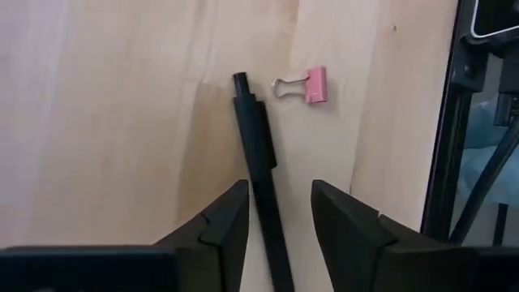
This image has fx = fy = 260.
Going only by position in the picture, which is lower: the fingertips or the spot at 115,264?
The spot at 115,264 is lower in the picture.
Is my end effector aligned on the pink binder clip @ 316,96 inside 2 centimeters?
No
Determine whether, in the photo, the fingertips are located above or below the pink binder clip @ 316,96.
The fingertips appear below the pink binder clip @ 316,96 in the photo.
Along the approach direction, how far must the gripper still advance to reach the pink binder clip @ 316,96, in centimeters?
2.7 centimeters in the pointing direction.
